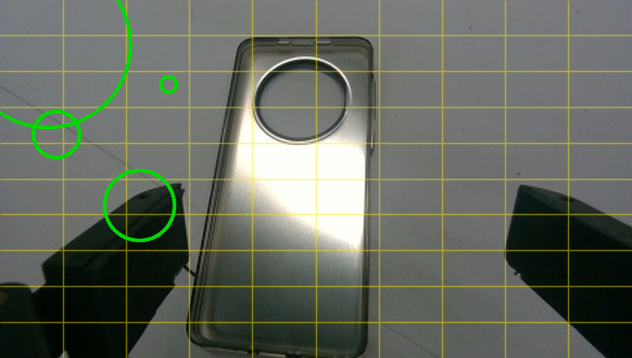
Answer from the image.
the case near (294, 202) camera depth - 16.7 centimetres.
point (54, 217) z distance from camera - 17.6 centimetres.
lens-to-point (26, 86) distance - 21.1 centimetres.
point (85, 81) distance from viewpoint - 20.8 centimetres.
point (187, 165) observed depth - 18.0 centimetres.
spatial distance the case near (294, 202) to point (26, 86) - 19.8 centimetres.
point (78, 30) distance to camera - 22.5 centimetres.
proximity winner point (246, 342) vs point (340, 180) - Point (246, 342).
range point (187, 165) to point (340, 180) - 8.6 centimetres.
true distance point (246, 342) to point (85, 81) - 19.1 centimetres.
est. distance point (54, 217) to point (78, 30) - 13.6 centimetres.
